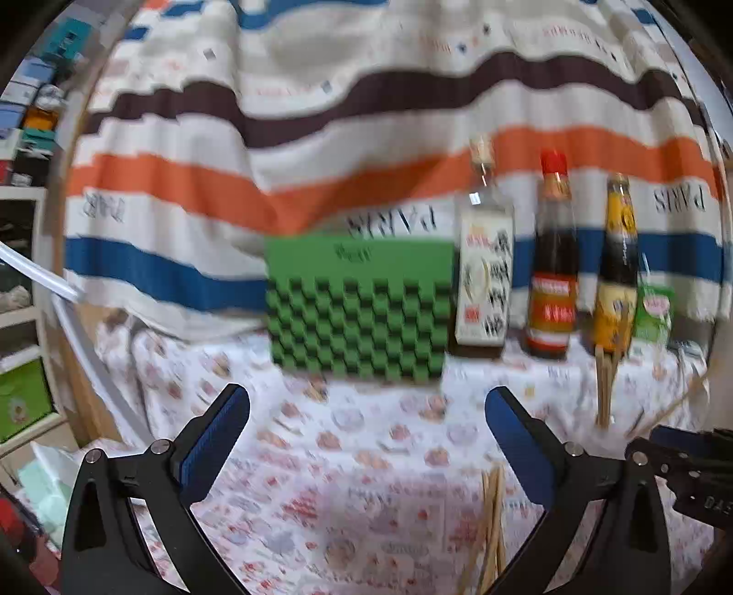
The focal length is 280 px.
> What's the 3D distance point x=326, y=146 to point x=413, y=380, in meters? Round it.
0.27 m
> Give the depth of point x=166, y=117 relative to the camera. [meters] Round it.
0.26 m
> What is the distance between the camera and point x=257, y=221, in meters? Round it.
0.32 m
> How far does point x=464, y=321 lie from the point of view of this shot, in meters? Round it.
0.29 m
